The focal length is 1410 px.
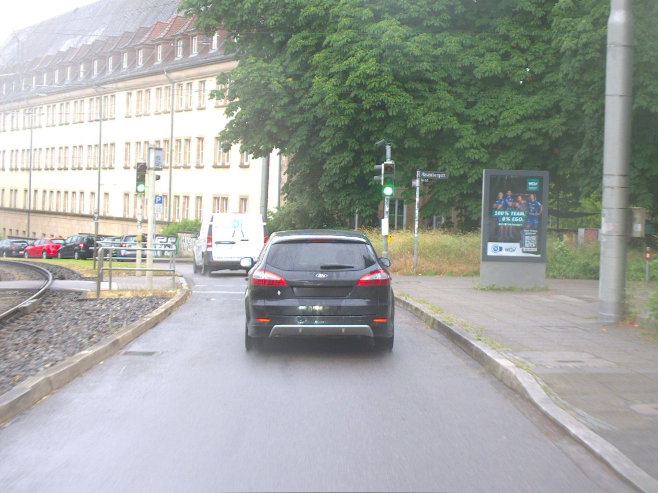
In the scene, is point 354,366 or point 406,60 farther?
point 406,60

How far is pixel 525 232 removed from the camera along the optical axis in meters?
30.1

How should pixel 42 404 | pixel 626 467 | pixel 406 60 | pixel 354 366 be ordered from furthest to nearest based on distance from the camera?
pixel 406 60
pixel 354 366
pixel 42 404
pixel 626 467

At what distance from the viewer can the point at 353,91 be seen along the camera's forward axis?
179 ft

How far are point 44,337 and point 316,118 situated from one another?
3823 cm

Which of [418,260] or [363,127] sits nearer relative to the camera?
[418,260]

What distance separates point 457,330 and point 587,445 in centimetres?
928

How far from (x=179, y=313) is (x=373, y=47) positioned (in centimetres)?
2862

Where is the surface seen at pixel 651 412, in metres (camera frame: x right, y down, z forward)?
(2.54, 1.31, 11.14)

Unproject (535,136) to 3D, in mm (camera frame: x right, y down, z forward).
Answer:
(7203, -3831, 49196)

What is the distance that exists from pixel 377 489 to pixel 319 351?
7.93m

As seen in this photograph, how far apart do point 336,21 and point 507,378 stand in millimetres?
41547

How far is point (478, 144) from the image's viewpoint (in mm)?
49681

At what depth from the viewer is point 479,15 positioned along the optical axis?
54176 millimetres

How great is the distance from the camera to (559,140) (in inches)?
1931

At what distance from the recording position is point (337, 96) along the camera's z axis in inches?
1989

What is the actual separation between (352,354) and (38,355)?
3628mm

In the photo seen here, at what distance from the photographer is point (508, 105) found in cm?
5048

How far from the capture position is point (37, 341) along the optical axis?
17.0 meters

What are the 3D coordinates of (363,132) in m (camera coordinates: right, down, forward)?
(1.27, -4.13, 51.33)

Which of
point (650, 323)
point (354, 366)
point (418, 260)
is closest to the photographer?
point (354, 366)

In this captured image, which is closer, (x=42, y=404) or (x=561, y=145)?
(x=42, y=404)

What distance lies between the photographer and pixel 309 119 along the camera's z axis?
5483cm
